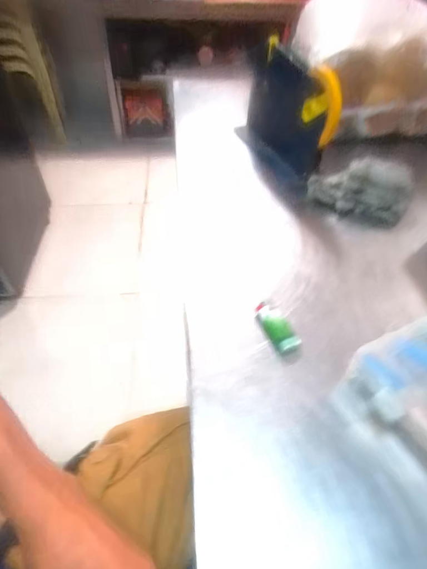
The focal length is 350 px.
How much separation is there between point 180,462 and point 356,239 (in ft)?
1.176

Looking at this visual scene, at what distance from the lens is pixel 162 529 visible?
1.352 feet

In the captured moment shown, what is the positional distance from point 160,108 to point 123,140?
0.468m

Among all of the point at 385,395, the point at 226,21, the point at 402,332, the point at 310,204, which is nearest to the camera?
the point at 385,395

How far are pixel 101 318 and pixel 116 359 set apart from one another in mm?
237

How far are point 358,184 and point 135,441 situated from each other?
45.0 cm

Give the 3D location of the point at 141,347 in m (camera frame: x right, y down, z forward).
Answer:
(-0.376, 0.327, 1.826)

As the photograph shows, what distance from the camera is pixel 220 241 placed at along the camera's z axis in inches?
74.56

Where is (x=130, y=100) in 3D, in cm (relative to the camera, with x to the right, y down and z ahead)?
(-36.1, -80.0, 151.6)

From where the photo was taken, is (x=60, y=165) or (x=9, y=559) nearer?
(x=9, y=559)

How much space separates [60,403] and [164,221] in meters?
1.081

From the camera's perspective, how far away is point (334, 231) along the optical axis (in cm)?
47.1

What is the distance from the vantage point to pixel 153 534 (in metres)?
0.408

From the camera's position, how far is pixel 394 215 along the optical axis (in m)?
0.460

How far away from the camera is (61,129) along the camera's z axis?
5.925 ft

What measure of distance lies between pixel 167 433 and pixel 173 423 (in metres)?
0.016

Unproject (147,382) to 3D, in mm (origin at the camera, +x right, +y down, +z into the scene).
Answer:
(-351, 515, 1846)

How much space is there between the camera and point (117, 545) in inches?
9.58

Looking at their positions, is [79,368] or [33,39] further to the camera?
[79,368]

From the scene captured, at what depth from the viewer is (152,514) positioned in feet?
1.361

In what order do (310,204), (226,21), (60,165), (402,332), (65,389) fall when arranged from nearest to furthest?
1. (402,332)
2. (310,204)
3. (226,21)
4. (60,165)
5. (65,389)

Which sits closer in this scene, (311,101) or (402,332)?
(402,332)

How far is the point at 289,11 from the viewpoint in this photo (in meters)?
1.128
